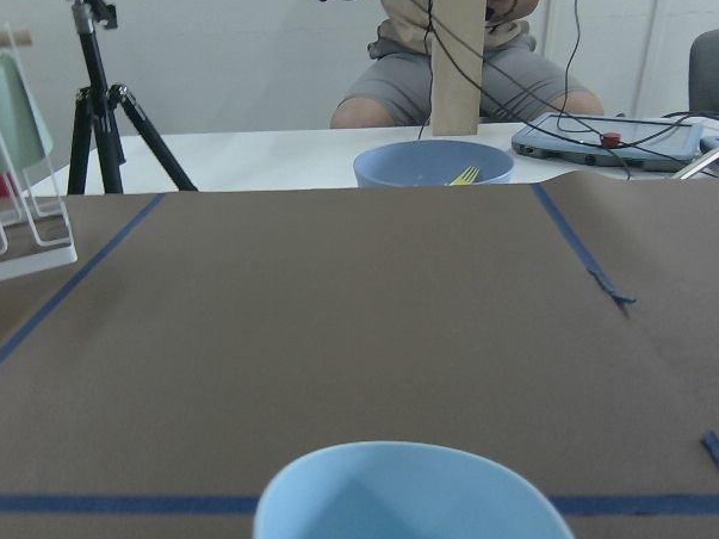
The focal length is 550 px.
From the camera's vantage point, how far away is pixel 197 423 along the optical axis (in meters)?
0.353

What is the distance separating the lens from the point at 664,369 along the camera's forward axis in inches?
14.51

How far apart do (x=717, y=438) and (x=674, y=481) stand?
0.047 m

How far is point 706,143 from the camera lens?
89.7 cm

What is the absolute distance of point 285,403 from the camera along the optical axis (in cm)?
36.5

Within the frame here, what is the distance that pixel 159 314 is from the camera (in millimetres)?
475

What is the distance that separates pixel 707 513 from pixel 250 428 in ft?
0.822

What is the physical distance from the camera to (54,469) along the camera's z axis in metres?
0.327

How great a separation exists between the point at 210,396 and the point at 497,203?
1.329 ft

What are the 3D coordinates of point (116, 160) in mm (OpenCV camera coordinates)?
(-325, -146, 741)

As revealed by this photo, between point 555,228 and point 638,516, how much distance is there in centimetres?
34.9

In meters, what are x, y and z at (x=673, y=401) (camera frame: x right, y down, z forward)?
(0.193, 0.081, 0.340)

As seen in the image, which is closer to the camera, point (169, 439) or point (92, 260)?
point (169, 439)

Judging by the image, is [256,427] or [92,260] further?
[92,260]

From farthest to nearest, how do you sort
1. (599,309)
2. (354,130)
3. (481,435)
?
1. (354,130)
2. (599,309)
3. (481,435)

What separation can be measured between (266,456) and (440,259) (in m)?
0.273

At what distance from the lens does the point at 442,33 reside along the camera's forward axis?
97.5cm

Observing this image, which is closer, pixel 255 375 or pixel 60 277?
pixel 255 375

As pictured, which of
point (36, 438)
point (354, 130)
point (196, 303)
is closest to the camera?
point (36, 438)

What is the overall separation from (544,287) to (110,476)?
13.96 inches

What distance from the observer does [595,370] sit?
1.222ft

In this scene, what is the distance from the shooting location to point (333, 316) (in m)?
0.455

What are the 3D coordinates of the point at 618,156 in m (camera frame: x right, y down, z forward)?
(0.408, -0.178, 0.879)
